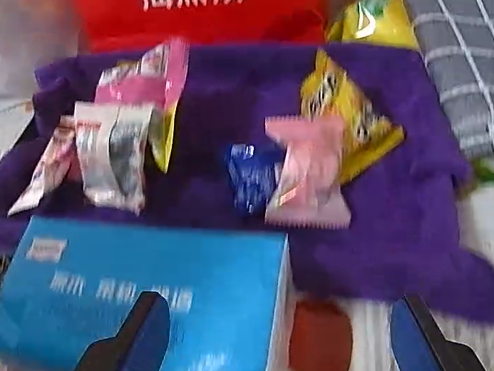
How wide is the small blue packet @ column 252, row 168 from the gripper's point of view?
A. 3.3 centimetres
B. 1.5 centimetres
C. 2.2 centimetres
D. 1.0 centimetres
A
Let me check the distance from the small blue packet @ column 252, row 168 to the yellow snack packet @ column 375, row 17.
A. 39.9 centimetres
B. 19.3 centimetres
B
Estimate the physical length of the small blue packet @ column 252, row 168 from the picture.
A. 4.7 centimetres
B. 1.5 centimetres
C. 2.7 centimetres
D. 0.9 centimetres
A
